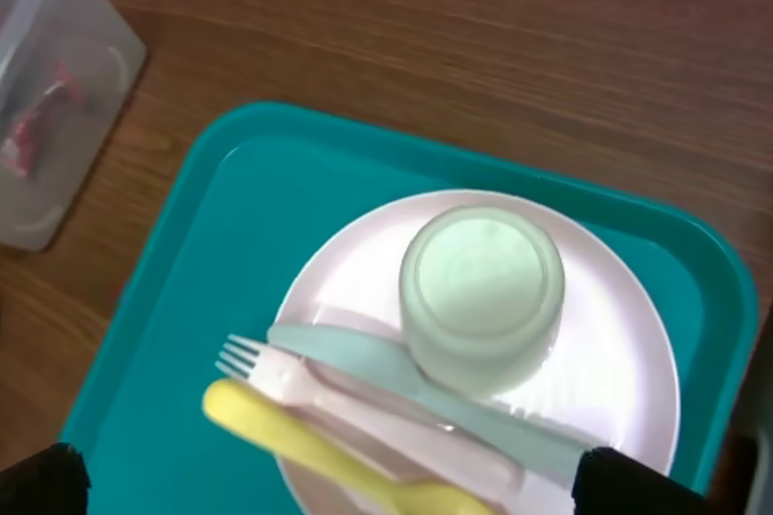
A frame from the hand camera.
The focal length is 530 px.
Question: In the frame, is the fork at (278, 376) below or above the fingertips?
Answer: Above.

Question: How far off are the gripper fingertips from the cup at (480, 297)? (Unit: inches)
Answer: Approximately 4.5 inches.

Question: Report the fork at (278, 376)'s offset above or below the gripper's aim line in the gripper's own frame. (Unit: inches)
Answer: Down by 3.1 inches.

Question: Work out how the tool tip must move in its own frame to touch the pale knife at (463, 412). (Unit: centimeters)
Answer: Right by 6.3 centimeters / down by 8.8 centimeters / forward by 12.8 centimeters.

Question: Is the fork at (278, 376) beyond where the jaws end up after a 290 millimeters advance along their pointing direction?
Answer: No.

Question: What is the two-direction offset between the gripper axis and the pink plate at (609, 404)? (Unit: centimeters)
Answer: Right by 12.6 centimeters / down by 7.7 centimeters.

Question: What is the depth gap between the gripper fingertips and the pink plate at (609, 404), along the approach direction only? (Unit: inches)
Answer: Approximately 4.7 inches.

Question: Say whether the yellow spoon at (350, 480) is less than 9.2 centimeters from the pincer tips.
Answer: No.

